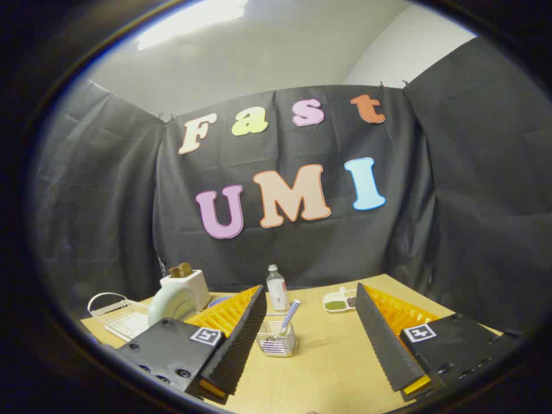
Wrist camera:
* **the point at (260, 99) distance from lens:** 1.144 metres
* **the point at (395, 83) distance from lens:** 0.918 metres
* **the point at (318, 245) distance from lens:** 0.887 metres
* **the point at (186, 222) distance from lens:** 1.057 metres
* **the point at (184, 241) distance from lens:** 1.041 metres
